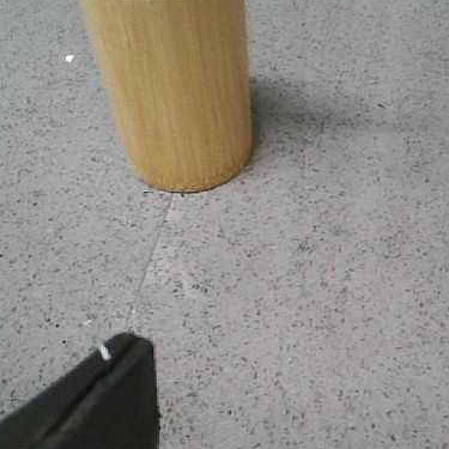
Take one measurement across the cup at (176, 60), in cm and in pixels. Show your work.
True size ≈ 7.6 cm
Edges: (99, 65), (247, 57)
Apparent size = √((247 - 99)² + (65 - 57)²) = 148 px
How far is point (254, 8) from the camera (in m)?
0.49
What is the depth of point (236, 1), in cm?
29.1
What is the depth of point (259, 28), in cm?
47.3
